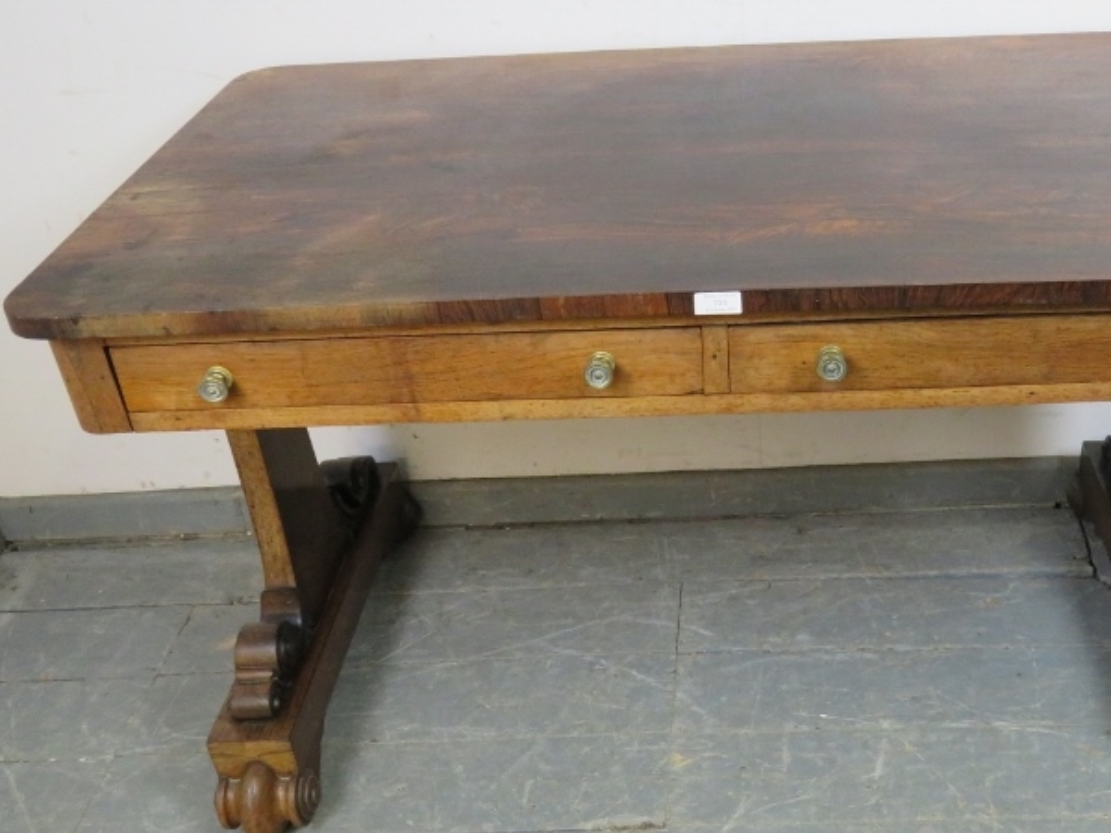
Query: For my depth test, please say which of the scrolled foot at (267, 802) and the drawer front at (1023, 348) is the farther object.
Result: scrolled foot
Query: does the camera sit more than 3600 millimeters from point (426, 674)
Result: no
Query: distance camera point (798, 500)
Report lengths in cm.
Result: 234.5
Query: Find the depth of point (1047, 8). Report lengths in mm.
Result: 2063
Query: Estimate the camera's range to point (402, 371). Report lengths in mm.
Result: 1629
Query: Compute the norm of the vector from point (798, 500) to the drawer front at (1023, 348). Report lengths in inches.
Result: 29.8
